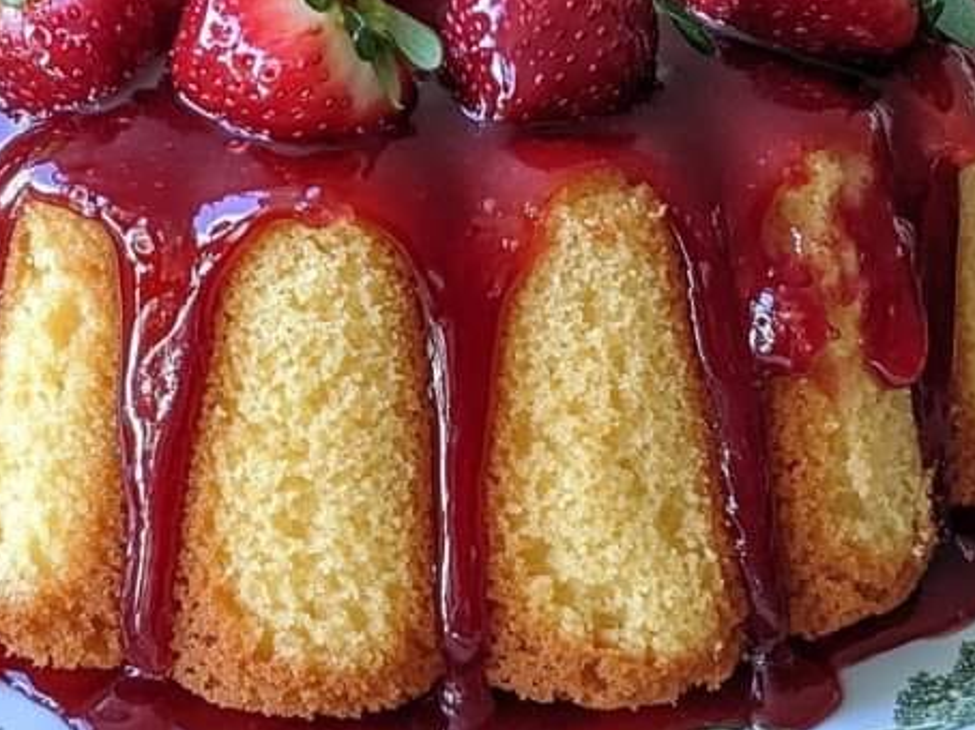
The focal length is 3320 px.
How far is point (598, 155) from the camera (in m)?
0.463
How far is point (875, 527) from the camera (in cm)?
48.6
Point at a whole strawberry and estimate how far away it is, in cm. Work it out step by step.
Location: (295, 44)
Opposite edges: (183, 16), (434, 67)
Span in the image = √((434 - 183)² + (67 - 16)²) = 256 px
Real span ≈ 3.6 cm
Distance from the camera = focal length × real span / span in the image = 3320 × 3.6 / 256 = 46.7 cm
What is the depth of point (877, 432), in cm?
48.4
